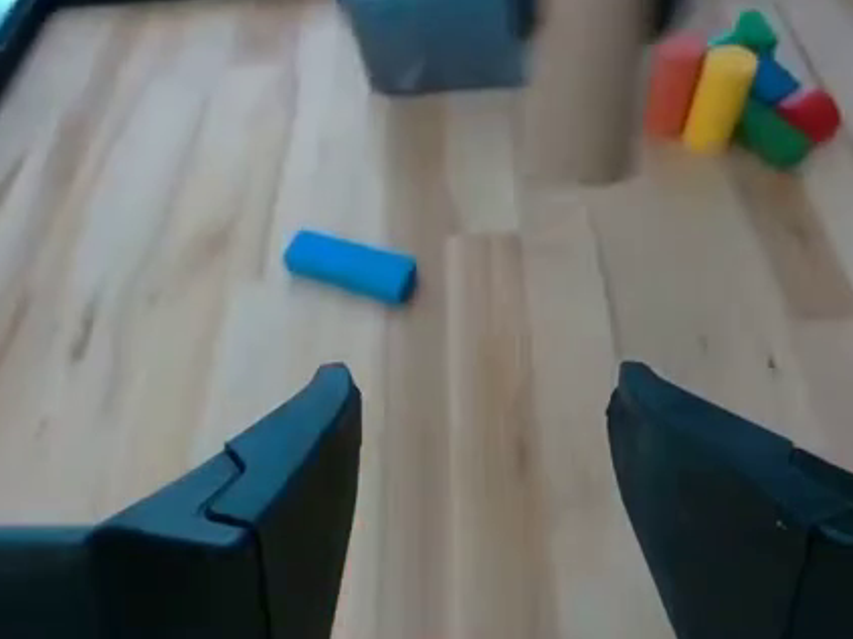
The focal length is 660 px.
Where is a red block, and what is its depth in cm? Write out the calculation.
Location: (809, 108)
Opposite edges: (795, 95), (834, 133)
Span in pixels = sqrt((834 - 795)**2 + (133 - 95)**2) = 54 px
Real span ~ 3.5 cm
Distance from the camera = focal length * real span / span in pixels = 660 * 3.5 / 54 = 42.8 cm
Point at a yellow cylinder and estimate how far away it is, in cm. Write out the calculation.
Location: (728, 73)
Opposite edges: (701, 153), (736, 47)
Span in pixels = sqrt((736 - 701)**2 + (153 - 47)**2) = 112 px
Real span ~ 6.7 cm
Distance from the camera = focal length * real span / span in pixels = 660 * 6.7 / 112 = 39.5 cm
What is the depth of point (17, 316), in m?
0.389
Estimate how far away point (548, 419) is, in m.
0.323
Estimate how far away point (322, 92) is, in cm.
49.1
